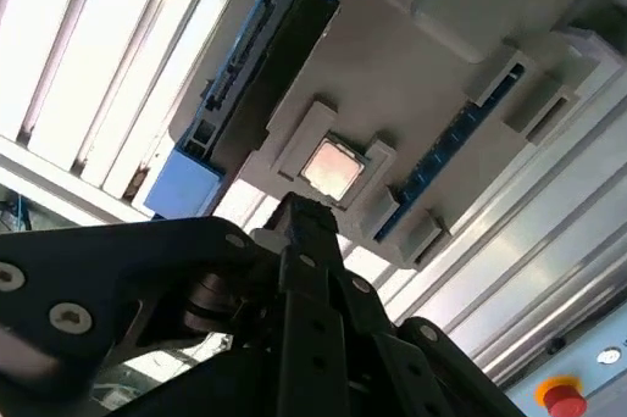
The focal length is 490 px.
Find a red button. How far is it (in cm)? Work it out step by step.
Pixel: (565, 405)
Opposite edges: (551, 416), (577, 390)
Size in the image = √((577 − 551)² + (416 − 390)²) = 37 px
Physical size ≈ 2.9 cm
Depth = focal length × physical size ÷ size in the image = 490 × 2.9 ÷ 37 = 38.4 cm
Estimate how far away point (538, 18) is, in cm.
27.8
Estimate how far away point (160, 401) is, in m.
0.071
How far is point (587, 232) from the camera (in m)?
0.360
